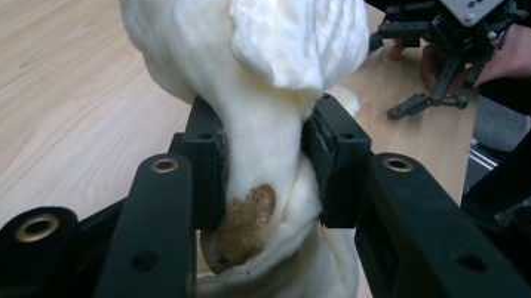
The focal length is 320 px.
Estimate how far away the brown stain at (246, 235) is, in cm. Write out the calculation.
Real span ≈ 1.4 cm
Opposite edges: (226, 206), (257, 252)
Apparent span = √((257 - 226)² + (252 - 206)²) = 55 px
Distance from the camera = focal length × real span / apparent span = 320 × 1.4 / 55 = 8.1 cm
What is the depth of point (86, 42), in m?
0.330
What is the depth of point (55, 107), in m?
0.284
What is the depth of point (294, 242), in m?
0.086
